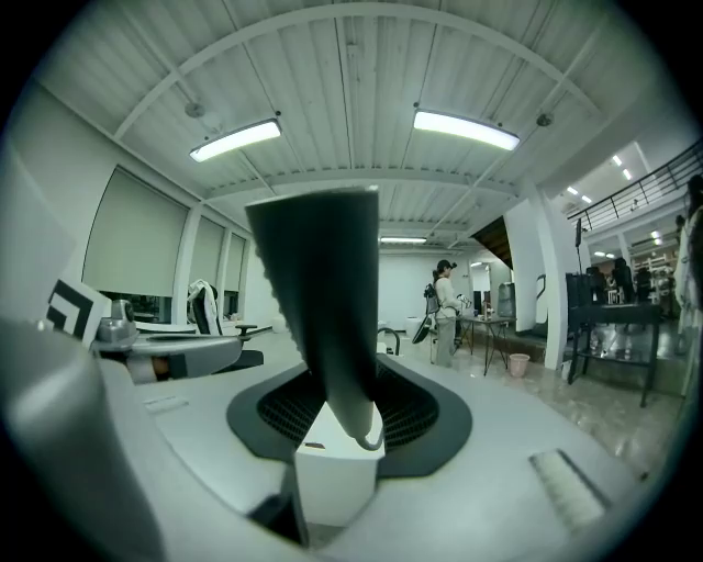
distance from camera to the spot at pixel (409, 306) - 484.4 cm
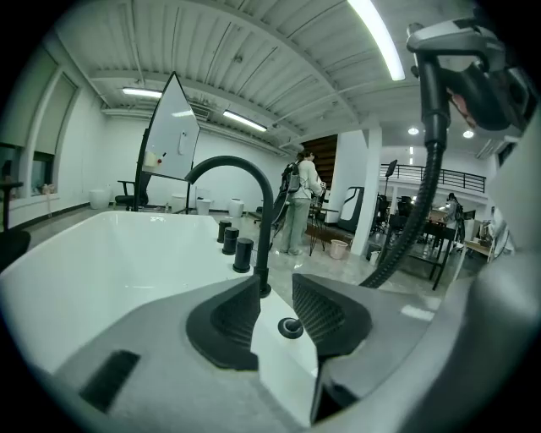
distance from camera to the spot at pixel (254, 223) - 329.3 cm
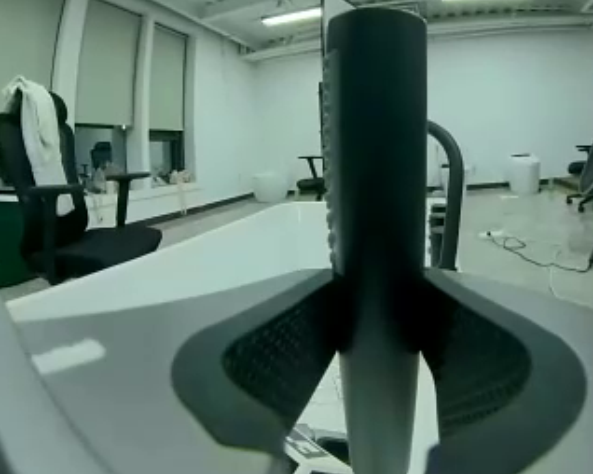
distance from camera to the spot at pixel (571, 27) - 203.1 cm
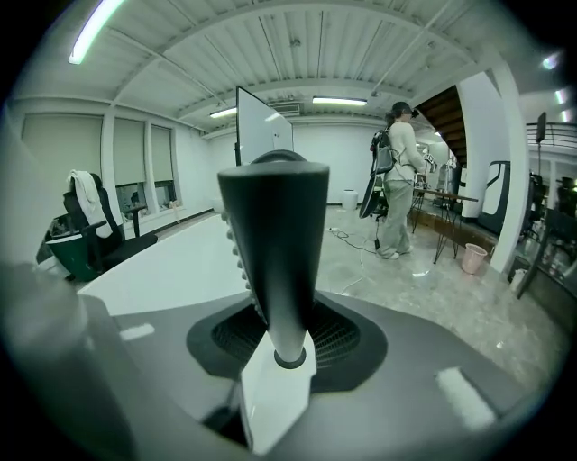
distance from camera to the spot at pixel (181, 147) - 276.5 cm
